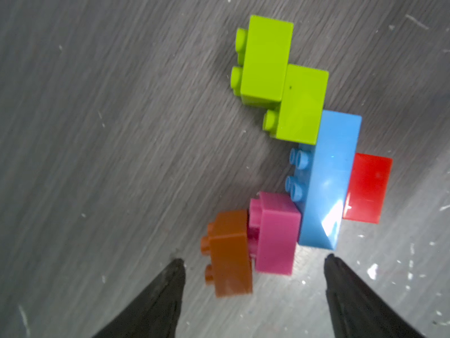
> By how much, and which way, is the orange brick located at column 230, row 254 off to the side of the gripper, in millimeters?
Roughly 10mm left for the orange brick located at column 230, row 254.
